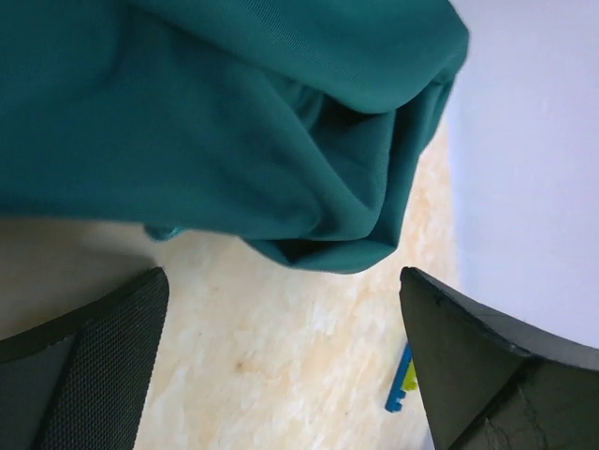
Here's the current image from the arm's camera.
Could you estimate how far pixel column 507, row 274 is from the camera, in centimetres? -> 72.5
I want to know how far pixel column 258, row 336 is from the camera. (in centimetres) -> 21.8
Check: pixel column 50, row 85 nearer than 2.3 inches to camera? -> no
